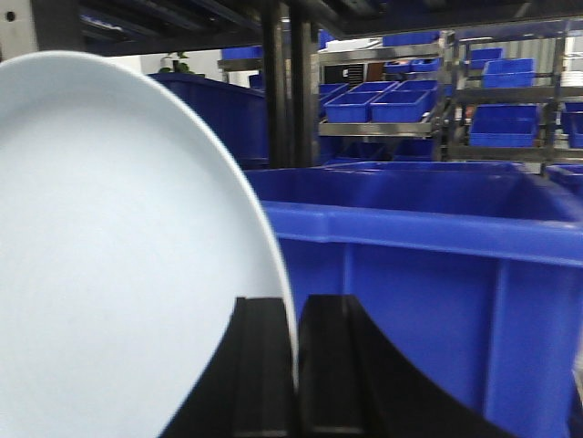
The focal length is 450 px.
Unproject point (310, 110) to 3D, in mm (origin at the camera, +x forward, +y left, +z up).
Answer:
(1066, -46, 219)

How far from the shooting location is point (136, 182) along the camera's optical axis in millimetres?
146

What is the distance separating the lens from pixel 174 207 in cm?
14.5

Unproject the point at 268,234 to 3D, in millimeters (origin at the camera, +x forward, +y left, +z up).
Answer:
(136, 7, -9)

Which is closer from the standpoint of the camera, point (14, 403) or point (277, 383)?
point (277, 383)

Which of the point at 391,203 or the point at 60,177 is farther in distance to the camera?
the point at 391,203

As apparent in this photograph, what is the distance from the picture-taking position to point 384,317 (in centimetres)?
26.2

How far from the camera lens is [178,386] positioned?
0.508 ft

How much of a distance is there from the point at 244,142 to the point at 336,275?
31.66 inches

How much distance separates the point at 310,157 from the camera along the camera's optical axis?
3.511ft

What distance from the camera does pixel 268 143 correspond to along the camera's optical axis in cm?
105.7

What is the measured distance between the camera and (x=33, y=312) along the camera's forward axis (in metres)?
0.17

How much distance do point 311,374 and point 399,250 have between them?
0.17 metres

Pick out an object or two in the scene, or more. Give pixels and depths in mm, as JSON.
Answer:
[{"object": "plate", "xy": [119, 255], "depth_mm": 152}, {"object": "large blue bin", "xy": [429, 247], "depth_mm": 228}]

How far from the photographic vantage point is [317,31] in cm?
105.2

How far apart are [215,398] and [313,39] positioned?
1055mm

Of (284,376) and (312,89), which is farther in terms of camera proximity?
(312,89)
